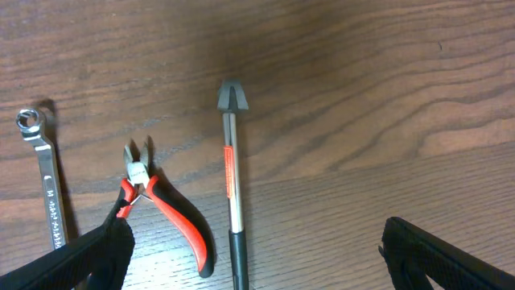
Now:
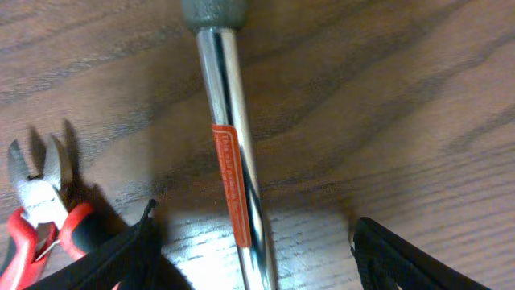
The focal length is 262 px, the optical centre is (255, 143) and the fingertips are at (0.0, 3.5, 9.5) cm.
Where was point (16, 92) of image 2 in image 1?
[129, 127]
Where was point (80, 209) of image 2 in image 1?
[155, 178]
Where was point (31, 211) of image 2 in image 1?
[132, 177]
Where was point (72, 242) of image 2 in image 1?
[152, 193]
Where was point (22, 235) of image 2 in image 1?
[127, 189]
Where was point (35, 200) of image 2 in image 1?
[134, 172]
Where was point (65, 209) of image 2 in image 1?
[148, 177]
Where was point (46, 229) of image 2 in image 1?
[138, 186]
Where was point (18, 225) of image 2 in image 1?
[125, 184]
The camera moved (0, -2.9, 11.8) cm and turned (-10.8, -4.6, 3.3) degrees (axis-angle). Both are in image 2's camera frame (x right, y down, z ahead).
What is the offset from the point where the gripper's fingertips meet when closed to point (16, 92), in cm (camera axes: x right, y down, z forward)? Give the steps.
Same point in image 1: (129, 127)
Lens distortion: small
Without the rotation = (129, 127) rotated by (10.8, 4.6, -3.3) degrees = (149, 84)
Disparity in x = 149 - 16 = 133 px
Pixels from centre = 149 - 255 = -106 px
Depth = (focal length × move right - pixels from centre × move ahead) / disparity = (262 × 0 - (-106) × 11.8) / 133 = (0 - (-1250.8)) / 133 = 1250.8 / 133 = 9.4 cm
Right of the camera = (x - centre x) × depth / focal length = (16 - 255) × 9.4 / 262 = -8.6 cm
Down from the camera = (y - centre y) × depth / focal length = (92 - 143) × 9.4 / 262 = -1.8 cm
Offset = (right, down, depth) - fingertips = (-8.6, -1.8, 9.4) - (0.0, 3.5, 9.5) = (-8.6, -5.3, -0.1) cm
If I closed now, would that point be between the fingertips? no
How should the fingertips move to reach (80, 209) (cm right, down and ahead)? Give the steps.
Same point in image 1: (155, 178)
Lens distortion: small
Without the rotation = (155, 178) rotated by (10.8, 4.6, -3.3) degrees = (180, 133)
Disparity in x = 180 - 80 = 100 px
Pixels from centre = 180 - 255 = -75 px
Depth = (focal length × move right - pixels from centre × move ahead) / disparity = (262 × 0 - (-75) × 11.8) / 100 = (0 - (-885)) / 100 = 885 / 100 = 8.8 cm
Right of the camera = (x - centre x) × depth / focal length = (80 - 255) × 8.8 / 262 = -5.9 cm
Down from the camera = (y - centre y) × depth / focal length = (209 - 143) × 8.8 / 262 = 2.2 cm
Offset = (right, down, depth) - fingertips = (-5.9, 2.2, 8.8) - (0.0, 3.5, 9.5) = (-5.9, -1.3, -0.7) cm
If I closed now, would that point be between the fingertips? no
